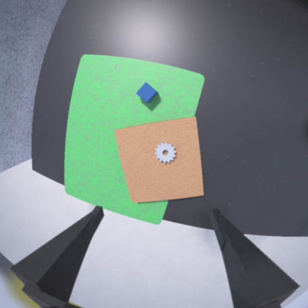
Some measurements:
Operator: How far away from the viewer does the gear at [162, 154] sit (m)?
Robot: around 0.314 m
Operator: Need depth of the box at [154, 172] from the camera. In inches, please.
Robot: around 13.3 in
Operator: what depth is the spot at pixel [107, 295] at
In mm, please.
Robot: around 1774 mm
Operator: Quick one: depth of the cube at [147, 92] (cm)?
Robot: around 29.8 cm
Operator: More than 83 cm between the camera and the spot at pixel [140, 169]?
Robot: no
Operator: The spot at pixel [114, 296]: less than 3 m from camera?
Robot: yes
